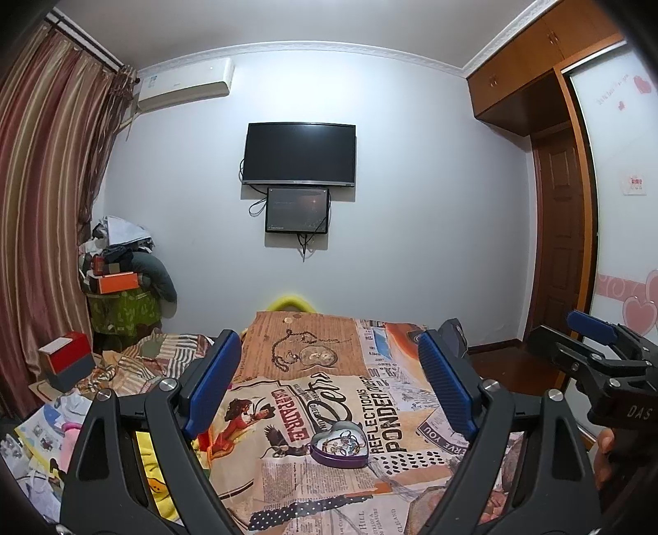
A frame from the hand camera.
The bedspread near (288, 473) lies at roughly 0.30 m from the camera.
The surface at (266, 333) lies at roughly 0.86 m from the camera.
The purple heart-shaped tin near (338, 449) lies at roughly 0.35 m from the camera.
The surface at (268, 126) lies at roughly 1.48 m from the camera.
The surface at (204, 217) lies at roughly 1.58 m from the camera.
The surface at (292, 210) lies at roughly 1.55 m from the camera.
